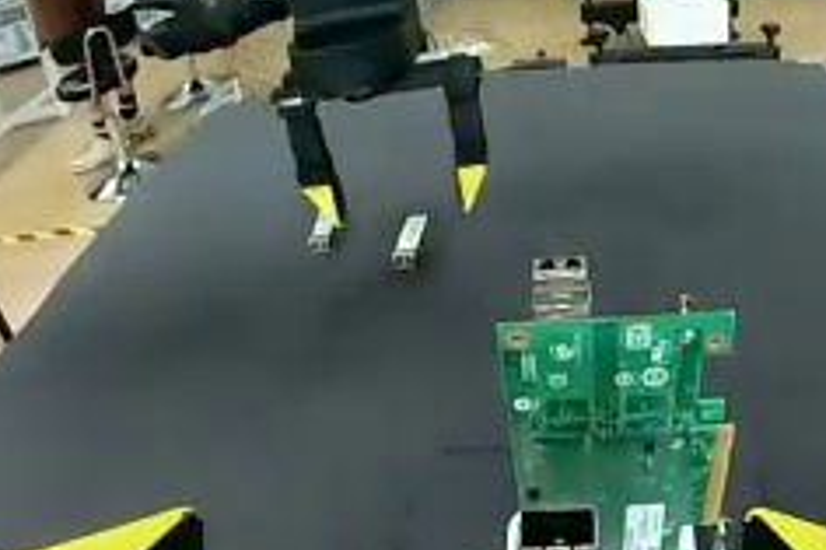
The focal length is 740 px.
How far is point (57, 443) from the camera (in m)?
0.376
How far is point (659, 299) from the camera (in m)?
0.428
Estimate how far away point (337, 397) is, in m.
0.391
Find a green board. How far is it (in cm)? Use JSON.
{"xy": [610, 425], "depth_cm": 21.6}
